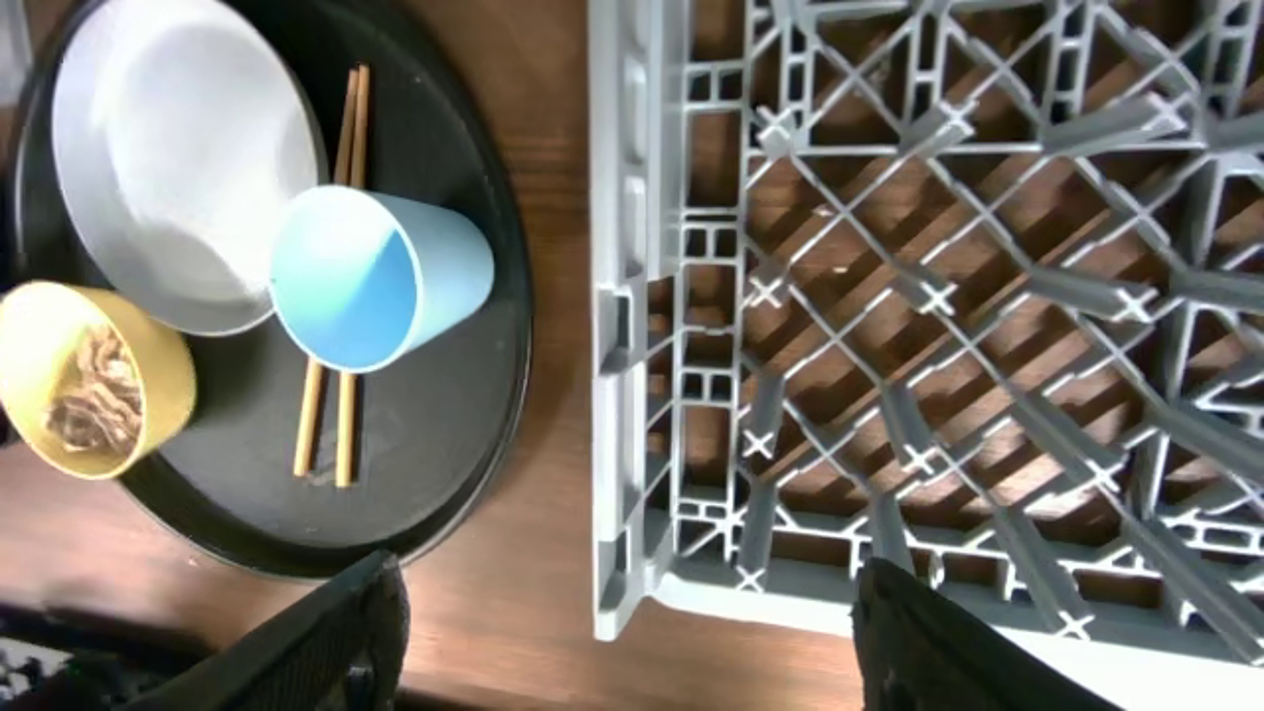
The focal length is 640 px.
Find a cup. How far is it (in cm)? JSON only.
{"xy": [384, 267], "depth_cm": 32.1}
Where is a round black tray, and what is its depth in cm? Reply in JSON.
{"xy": [291, 526], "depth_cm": 42.0}
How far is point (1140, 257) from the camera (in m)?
0.262
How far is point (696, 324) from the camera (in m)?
0.303
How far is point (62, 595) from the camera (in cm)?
50.8
